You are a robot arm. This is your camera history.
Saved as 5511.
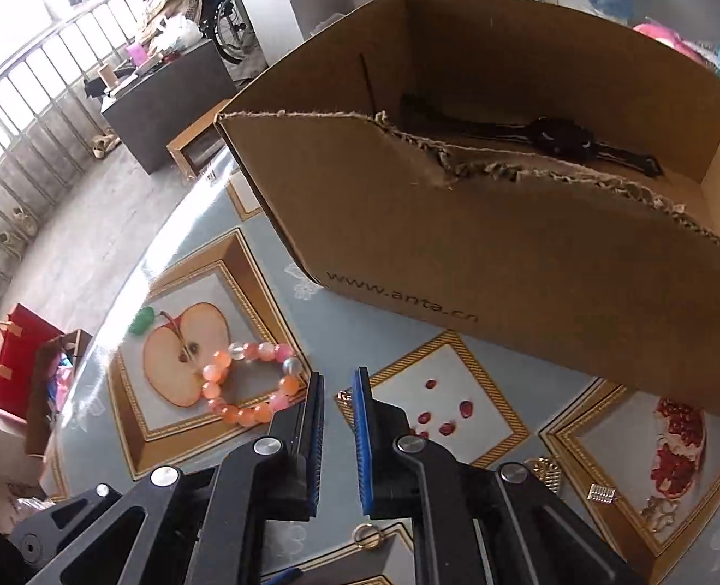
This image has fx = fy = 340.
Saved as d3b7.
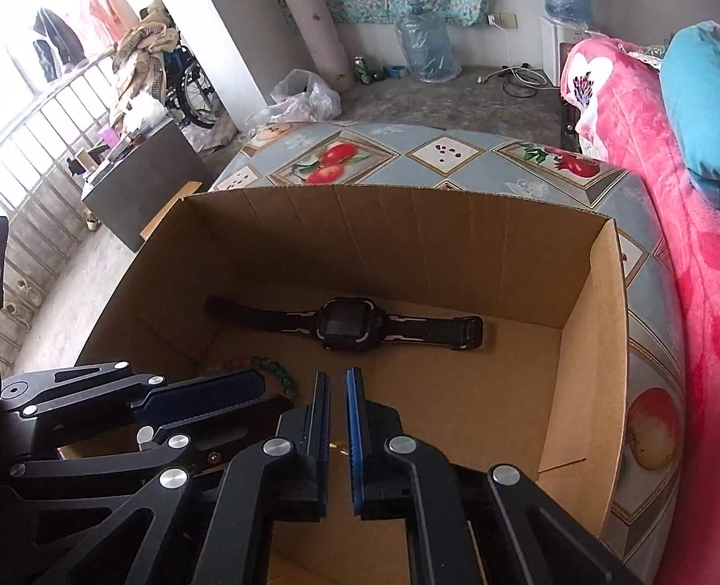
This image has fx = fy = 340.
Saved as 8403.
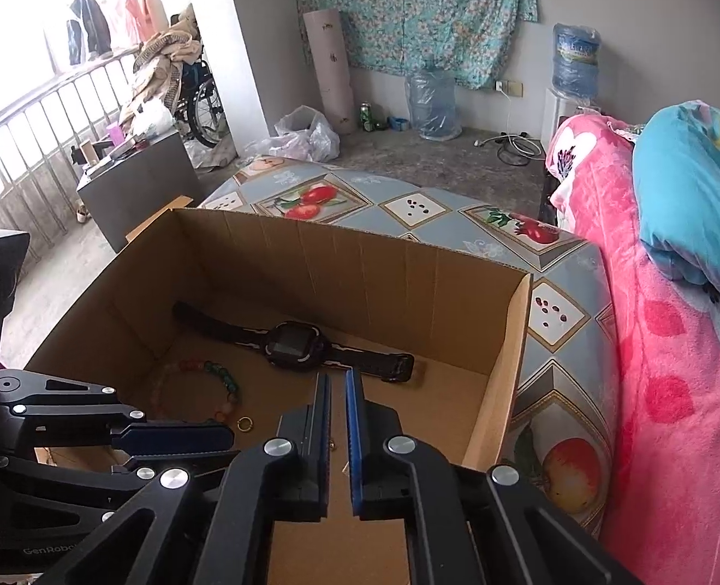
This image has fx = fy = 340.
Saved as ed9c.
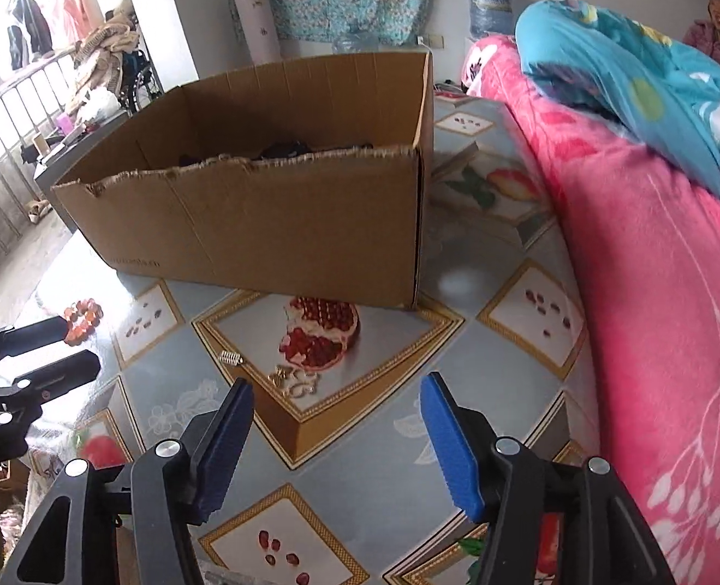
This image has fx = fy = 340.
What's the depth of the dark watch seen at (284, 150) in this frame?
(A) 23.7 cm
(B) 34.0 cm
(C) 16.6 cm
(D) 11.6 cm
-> B
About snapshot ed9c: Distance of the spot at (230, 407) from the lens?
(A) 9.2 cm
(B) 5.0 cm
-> A
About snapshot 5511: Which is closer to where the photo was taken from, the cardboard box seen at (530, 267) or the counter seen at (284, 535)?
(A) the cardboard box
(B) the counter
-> A
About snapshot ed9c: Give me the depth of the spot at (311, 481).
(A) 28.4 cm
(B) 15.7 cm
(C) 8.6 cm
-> B
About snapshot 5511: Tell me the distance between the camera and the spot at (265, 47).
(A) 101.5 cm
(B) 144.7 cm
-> B
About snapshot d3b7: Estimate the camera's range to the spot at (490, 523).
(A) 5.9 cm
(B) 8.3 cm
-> A
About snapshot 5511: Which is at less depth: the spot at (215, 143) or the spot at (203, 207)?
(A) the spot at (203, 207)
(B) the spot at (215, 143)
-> A
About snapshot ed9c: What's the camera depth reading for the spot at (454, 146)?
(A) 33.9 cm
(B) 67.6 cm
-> A
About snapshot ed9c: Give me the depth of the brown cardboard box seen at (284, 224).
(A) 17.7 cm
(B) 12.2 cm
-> A
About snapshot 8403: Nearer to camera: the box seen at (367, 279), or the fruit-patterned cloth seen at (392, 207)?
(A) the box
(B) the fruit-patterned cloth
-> A
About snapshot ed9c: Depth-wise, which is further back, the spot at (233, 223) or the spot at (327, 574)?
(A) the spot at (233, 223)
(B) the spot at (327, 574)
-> A
